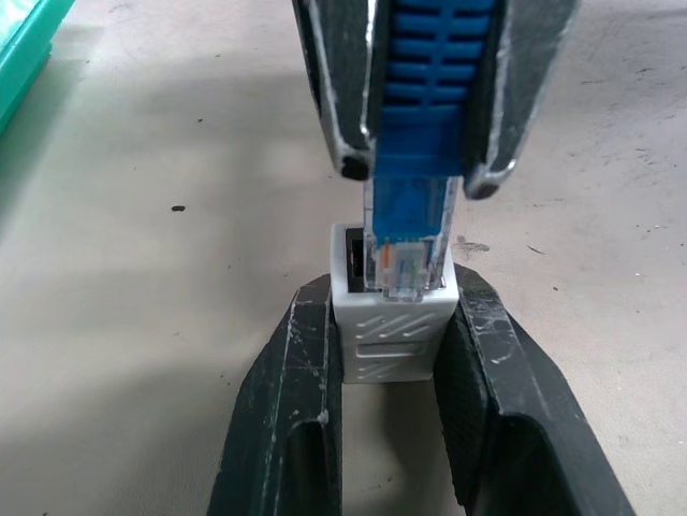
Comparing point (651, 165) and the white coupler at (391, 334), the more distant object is point (651, 165).
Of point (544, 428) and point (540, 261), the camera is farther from point (540, 261).
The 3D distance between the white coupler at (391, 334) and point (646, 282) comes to 2.8 in.
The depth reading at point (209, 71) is 6.5 in.
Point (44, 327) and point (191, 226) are 1.7 in apart.
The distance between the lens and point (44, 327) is 3.9 in.
